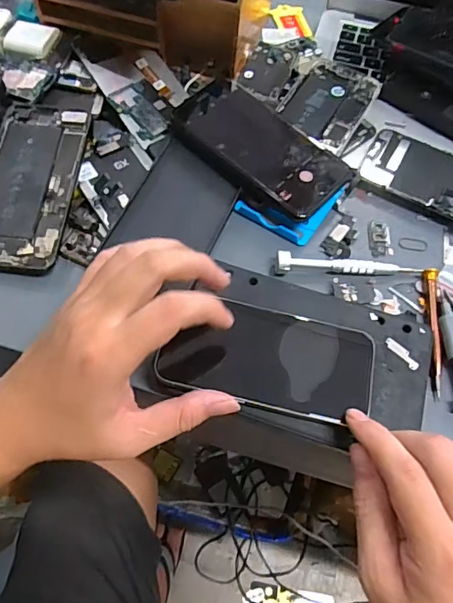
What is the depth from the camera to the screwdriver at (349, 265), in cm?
38.3
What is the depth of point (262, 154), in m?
0.406
